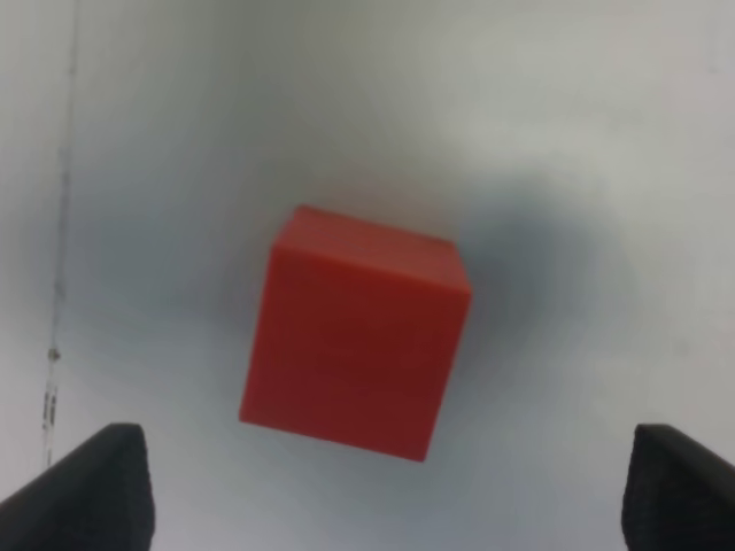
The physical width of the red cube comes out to four centimetres.
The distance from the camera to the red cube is fourteen centimetres.
